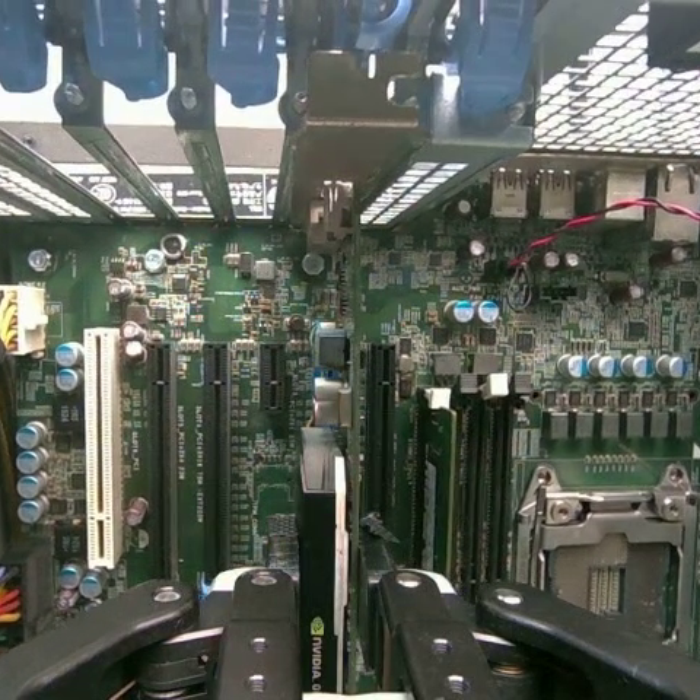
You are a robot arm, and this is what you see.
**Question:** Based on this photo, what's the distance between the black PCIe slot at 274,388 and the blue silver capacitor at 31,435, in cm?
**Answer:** ~9.0 cm.

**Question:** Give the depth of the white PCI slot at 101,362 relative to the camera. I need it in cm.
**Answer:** ~20.2 cm.

